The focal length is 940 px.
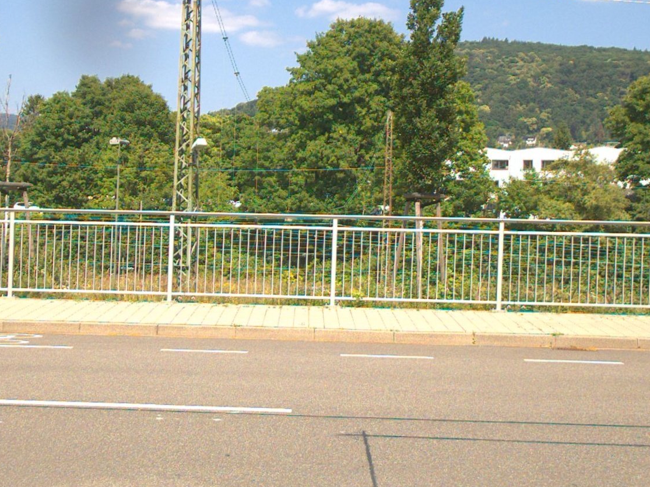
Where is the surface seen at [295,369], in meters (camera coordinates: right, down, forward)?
(-0.30, 1.17, 9.26)

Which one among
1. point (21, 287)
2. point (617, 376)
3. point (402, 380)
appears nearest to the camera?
point (402, 380)

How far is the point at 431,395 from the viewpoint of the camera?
26.0ft

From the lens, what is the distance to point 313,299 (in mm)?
14969

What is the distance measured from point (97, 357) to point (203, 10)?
2087 cm

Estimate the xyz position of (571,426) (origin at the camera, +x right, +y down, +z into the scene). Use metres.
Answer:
(1.74, 1.23, 6.84)

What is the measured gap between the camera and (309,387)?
815 cm

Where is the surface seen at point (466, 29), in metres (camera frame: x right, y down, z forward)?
(2.36, -3.40, 15.77)

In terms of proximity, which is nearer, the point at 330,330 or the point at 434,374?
the point at 434,374

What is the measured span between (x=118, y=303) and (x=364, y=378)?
590 centimetres

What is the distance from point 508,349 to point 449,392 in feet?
10.6

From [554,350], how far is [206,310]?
4.80 m

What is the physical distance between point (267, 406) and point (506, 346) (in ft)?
16.4

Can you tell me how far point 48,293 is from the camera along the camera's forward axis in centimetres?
1493

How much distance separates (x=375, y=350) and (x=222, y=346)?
5.68 ft

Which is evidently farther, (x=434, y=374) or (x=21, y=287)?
(x=21, y=287)

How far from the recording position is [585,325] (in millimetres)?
12613

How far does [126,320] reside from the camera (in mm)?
12156

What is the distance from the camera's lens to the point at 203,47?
28.9 meters

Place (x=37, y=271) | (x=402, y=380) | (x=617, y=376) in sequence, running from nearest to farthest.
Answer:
(x=402, y=380) → (x=617, y=376) → (x=37, y=271)

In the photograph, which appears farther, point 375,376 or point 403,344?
point 403,344

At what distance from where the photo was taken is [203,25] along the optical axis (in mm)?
28910

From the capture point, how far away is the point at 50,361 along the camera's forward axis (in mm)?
9407
